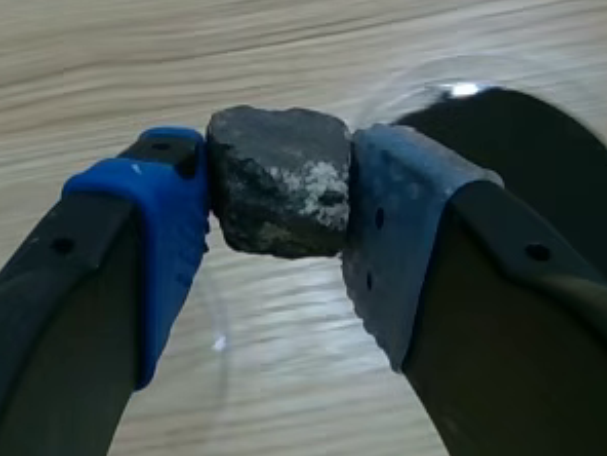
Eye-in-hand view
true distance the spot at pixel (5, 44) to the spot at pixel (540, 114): 159mm
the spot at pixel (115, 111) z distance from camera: 226mm
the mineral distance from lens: 128mm
